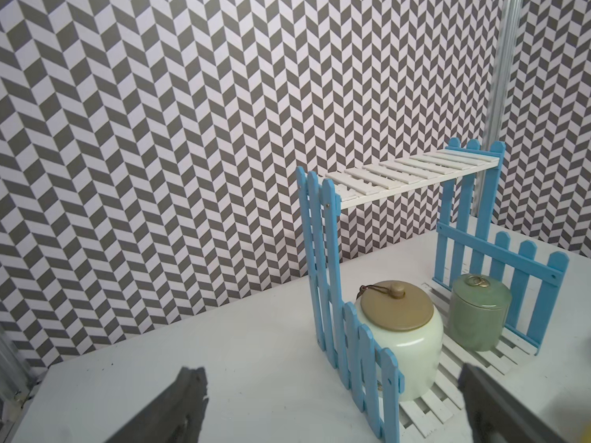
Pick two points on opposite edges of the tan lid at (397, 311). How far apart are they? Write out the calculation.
True size ≈ 7.0 cm
Opposite edges: (397, 280), (397, 330)
Size in pixels = 330 - 280 = 50 px
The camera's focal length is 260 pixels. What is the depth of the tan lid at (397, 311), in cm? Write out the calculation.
Distance from the camera = focal length · true size / size in pixels = 260 · 7.0 / 50 = 36.4 cm
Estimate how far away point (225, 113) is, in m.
0.499
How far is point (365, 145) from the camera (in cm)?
65.5
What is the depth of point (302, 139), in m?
0.582
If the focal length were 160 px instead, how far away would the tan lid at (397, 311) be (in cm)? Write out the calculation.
Distance from the camera = focal length · true size / size in pixels = 160 · 7.0 / 50 = 22.4 cm
